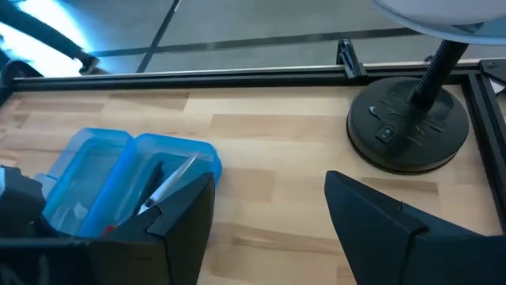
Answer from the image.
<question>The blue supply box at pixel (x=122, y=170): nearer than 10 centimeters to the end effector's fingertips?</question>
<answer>no</answer>
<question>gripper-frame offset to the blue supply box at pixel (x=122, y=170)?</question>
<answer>left 19.5 centimeters, down 11.1 centimeters, forward 23.0 centimeters</answer>
